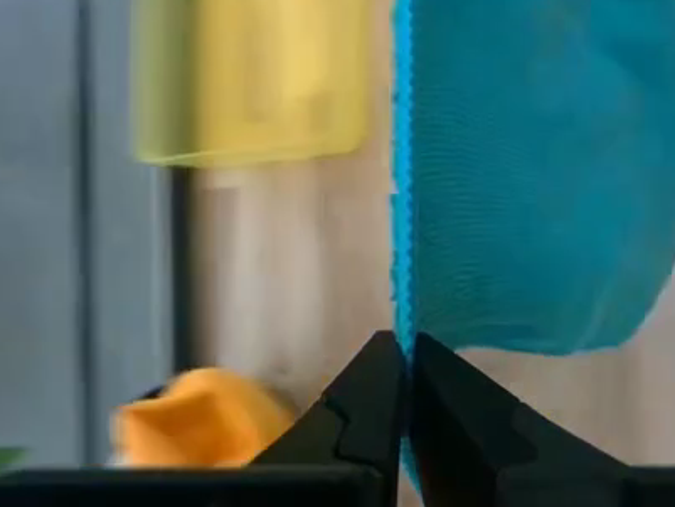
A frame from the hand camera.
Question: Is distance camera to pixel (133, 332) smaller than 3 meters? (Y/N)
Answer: Y

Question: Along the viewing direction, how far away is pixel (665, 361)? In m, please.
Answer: It's 0.34 meters away.

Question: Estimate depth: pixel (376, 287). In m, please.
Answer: Roughly 0.42 meters.

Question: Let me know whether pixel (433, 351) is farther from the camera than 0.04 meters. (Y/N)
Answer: Y

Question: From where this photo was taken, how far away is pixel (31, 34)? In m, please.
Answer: I'd estimate 1.92 meters.

